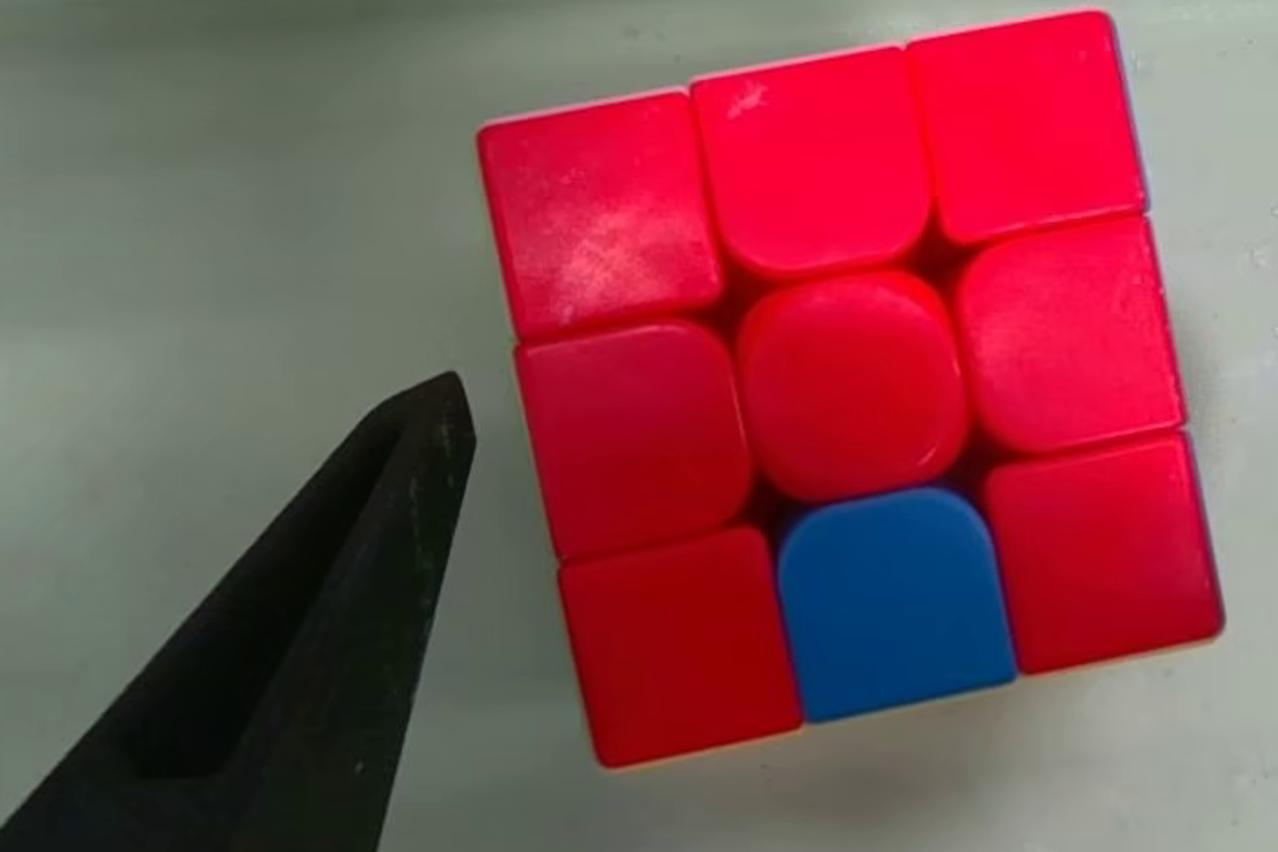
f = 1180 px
Before the grasp: does the glossy puzzle cube at [847, 359] fit within a 0.1 m grip aperture?
A. No
B. Yes

B.

distance camera the glossy puzzle cube at [847, 359]
A. 0.038 m
B. 0.061 m
C. 0.023 m
D. 0.099 m

D.

